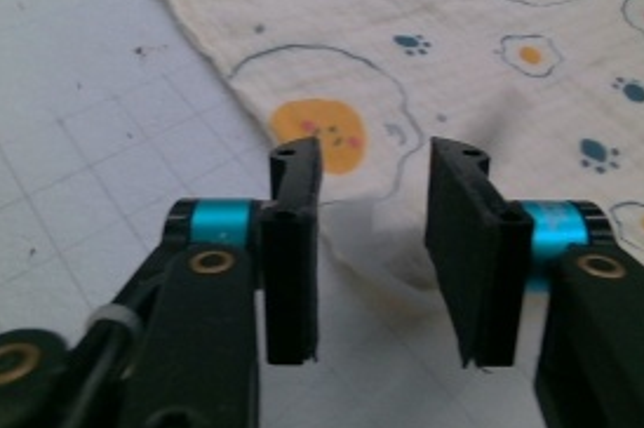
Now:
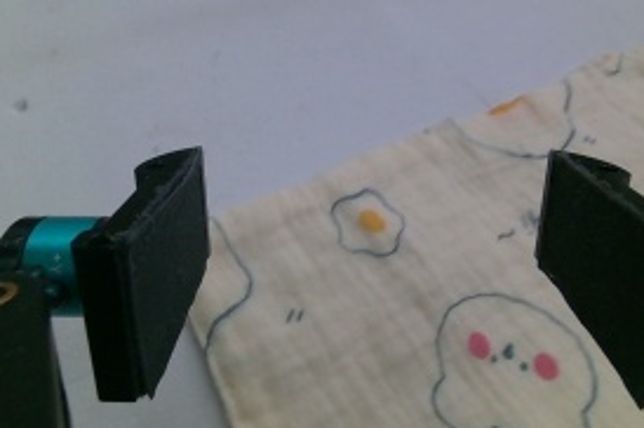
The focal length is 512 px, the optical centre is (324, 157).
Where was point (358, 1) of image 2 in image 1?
out of view
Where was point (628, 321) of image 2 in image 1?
on the gripper
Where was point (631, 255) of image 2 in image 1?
on the gripper
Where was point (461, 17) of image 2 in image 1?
out of view
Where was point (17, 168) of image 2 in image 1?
out of view
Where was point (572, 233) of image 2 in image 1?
on the gripper
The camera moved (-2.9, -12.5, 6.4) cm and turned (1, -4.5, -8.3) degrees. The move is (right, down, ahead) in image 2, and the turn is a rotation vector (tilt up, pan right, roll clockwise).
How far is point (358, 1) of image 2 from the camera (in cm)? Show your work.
Match in image 1: out of view, so can't triangulate
Estimated depth ≈ 28.5 cm
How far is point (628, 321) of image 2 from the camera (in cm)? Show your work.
Match in image 1: it moves with the camera, so can't triangulate
Estimated depth ≈ 7.6 cm
